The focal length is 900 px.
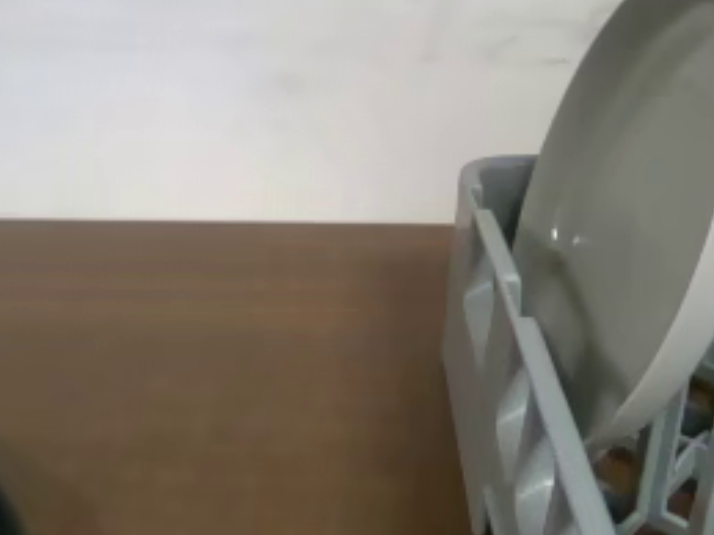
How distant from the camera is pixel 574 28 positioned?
0.56m

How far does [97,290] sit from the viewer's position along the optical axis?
0.54m

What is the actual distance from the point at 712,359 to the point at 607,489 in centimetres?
11.6

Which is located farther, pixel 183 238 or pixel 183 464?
pixel 183 238

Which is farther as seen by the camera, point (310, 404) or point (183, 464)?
point (310, 404)

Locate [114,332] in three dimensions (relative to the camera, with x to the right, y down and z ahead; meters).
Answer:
(-0.133, 0.036, 0.498)

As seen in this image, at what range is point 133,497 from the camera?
1.223ft

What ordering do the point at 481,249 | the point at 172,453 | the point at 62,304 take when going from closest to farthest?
the point at 481,249 < the point at 172,453 < the point at 62,304

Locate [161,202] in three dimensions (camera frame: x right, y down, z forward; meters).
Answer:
(-0.135, -0.044, 0.633)

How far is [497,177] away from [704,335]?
0.18 m

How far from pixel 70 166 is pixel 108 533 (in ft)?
1.11

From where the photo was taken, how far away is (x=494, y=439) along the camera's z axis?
0.29 metres

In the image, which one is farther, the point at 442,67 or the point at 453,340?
the point at 442,67

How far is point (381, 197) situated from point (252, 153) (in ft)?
0.30

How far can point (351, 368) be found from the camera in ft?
1.51

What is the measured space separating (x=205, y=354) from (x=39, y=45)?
255 mm

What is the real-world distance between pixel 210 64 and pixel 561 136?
10.51 inches

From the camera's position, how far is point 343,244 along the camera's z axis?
1.966ft

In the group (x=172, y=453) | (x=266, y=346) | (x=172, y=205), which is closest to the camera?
(x=172, y=453)

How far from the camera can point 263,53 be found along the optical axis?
58.5 cm

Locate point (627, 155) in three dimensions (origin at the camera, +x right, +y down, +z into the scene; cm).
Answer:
(11.4, -4.7, 37.5)

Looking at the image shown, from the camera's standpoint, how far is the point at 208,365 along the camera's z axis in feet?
1.53

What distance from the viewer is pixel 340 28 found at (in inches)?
22.62
